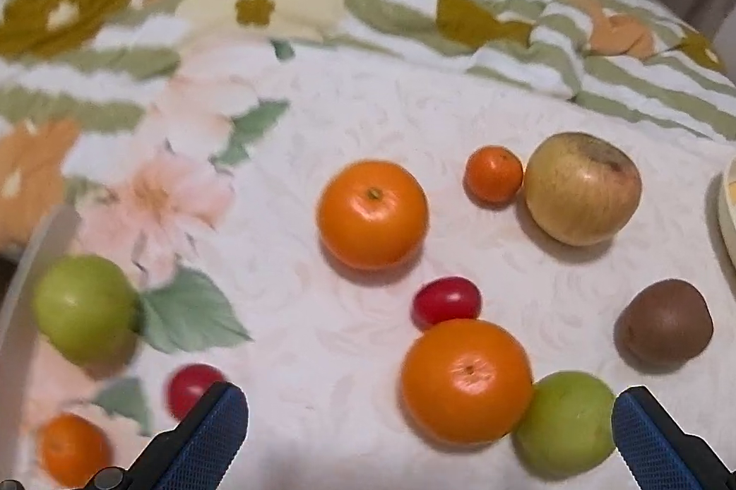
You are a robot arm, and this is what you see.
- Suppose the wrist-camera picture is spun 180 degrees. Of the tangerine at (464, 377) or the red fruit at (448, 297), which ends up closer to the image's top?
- the tangerine
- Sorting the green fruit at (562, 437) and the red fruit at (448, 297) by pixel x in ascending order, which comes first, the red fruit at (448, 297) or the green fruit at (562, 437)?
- the red fruit
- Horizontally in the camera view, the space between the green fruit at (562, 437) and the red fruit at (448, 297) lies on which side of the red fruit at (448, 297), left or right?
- right
